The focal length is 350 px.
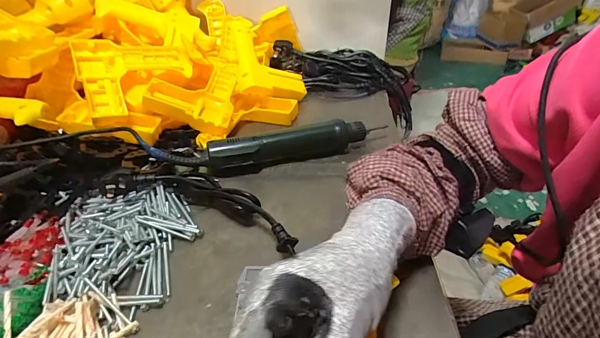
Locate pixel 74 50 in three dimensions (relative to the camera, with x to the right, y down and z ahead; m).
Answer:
(-0.303, -0.159, 0.463)

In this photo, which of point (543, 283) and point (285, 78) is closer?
point (543, 283)

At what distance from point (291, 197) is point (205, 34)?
437 mm

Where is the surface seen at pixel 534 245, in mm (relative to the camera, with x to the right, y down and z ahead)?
(228, 75, 336)

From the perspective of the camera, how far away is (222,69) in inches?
21.98

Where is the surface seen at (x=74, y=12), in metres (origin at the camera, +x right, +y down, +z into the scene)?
(-0.321, -0.222, 0.492)

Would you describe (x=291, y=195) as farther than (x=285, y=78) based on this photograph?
No

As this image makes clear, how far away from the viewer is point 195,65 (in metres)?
0.544

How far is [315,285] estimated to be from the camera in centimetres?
19.2

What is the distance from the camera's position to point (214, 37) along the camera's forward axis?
68.6 centimetres

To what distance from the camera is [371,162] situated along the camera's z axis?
30.2 centimetres

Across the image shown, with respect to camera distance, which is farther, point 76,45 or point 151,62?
point 151,62

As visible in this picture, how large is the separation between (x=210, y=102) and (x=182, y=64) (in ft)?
0.249

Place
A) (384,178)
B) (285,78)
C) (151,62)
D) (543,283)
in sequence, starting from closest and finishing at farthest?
(384,178) → (543,283) → (151,62) → (285,78)

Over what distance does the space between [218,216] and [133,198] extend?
0.099 meters

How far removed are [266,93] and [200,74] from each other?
0.404 feet

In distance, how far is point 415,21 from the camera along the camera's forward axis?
3.668 ft

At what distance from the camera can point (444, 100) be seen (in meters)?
1.990

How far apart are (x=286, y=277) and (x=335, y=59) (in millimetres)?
532

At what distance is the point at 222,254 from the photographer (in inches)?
13.38

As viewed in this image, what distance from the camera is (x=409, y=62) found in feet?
4.007

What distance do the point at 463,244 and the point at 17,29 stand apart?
0.570 metres

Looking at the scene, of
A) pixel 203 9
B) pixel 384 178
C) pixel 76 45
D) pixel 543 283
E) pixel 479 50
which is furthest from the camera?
pixel 479 50
